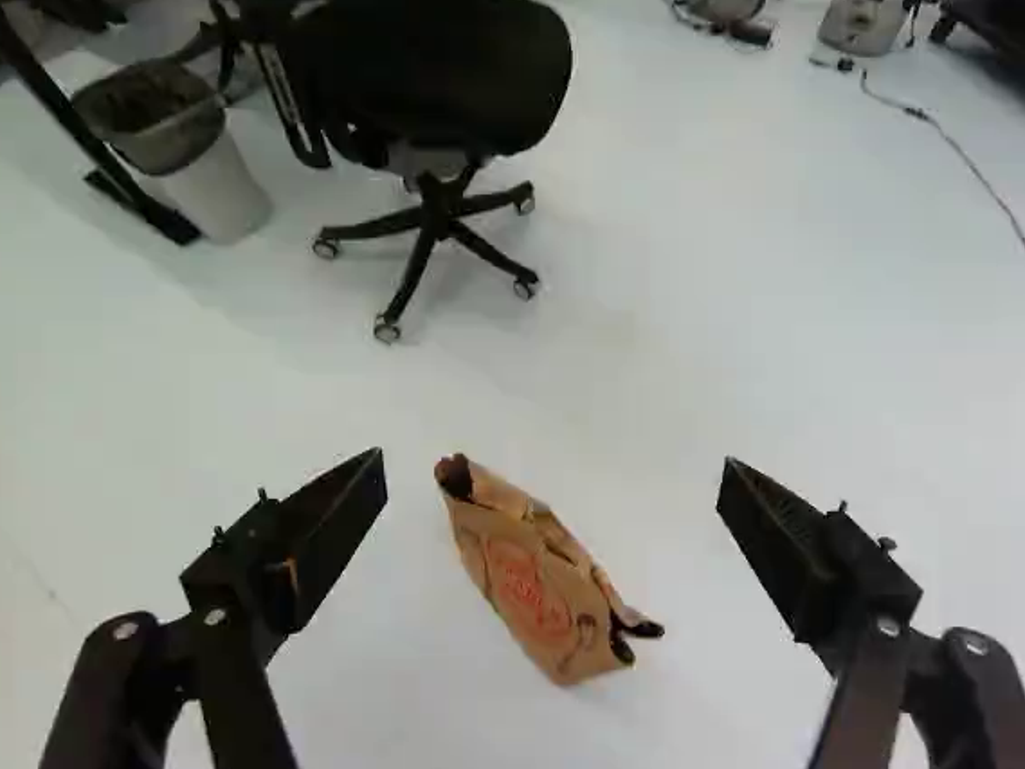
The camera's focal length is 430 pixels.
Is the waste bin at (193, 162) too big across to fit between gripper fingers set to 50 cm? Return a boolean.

False

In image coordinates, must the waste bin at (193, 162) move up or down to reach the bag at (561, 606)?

Down.

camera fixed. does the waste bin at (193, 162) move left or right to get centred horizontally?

Right.

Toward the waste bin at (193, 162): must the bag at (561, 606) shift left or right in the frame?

Left.

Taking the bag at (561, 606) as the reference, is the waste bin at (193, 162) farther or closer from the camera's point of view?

Farther.

